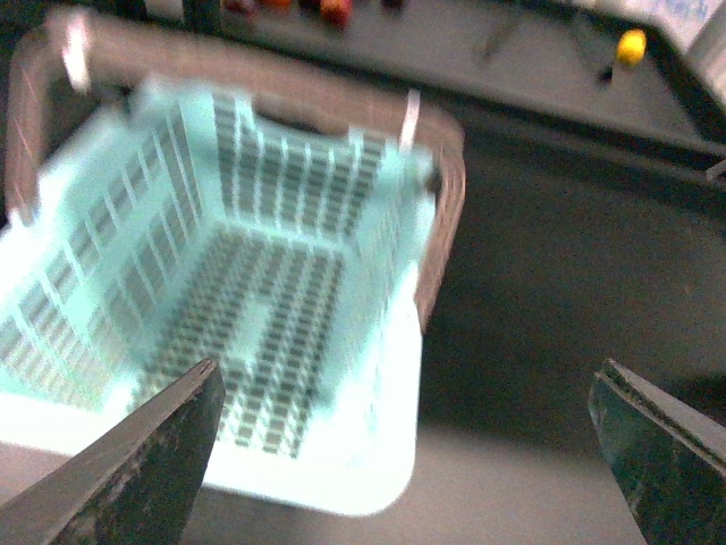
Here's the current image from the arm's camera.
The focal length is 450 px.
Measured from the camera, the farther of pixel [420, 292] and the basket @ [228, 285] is the basket @ [228, 285].
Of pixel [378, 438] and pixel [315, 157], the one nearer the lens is pixel [378, 438].
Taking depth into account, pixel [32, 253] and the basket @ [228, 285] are 23 centimeters apart.
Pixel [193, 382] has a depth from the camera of 9 centimeters.
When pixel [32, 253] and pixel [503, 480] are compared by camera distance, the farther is pixel [503, 480].
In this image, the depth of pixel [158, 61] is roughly 27 centimeters.
